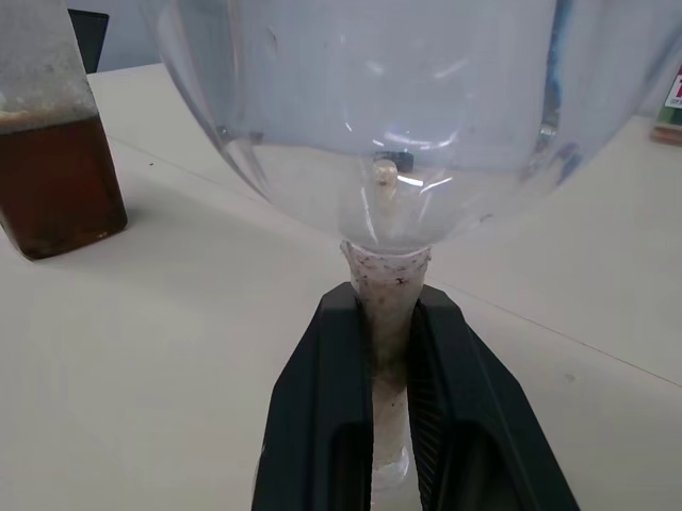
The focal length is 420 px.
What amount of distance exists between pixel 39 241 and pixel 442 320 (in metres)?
0.20

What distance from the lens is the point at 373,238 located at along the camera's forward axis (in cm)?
7.0

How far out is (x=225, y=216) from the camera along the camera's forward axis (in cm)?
23.3

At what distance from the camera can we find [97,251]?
0.675 ft

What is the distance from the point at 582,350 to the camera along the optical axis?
0.520 feet

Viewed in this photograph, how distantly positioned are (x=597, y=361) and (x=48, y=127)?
0.24m

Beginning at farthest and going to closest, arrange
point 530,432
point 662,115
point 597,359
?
point 662,115 → point 597,359 → point 530,432

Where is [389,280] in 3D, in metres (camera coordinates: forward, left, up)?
(0.073, -0.009, -0.004)

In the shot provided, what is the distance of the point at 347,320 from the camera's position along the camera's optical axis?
0.07m

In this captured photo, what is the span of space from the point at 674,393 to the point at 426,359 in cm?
12.8

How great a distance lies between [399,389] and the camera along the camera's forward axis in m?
0.09

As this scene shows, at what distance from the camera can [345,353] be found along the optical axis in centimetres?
6.8

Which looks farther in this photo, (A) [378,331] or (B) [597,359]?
(B) [597,359]

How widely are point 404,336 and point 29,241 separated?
0.19 metres

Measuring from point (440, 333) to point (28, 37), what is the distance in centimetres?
19.7

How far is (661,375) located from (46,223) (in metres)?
0.26

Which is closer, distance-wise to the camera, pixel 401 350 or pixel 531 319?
pixel 401 350

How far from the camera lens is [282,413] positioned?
0.201 feet

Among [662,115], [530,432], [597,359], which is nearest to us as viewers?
[530,432]

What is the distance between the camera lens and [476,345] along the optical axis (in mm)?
71

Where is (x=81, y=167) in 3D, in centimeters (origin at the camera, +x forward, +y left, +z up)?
(19.2, 11.7, 4.1)

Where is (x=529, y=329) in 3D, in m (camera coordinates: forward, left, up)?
(0.167, -0.078, -0.029)

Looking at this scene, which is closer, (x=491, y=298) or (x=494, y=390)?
(x=494, y=390)
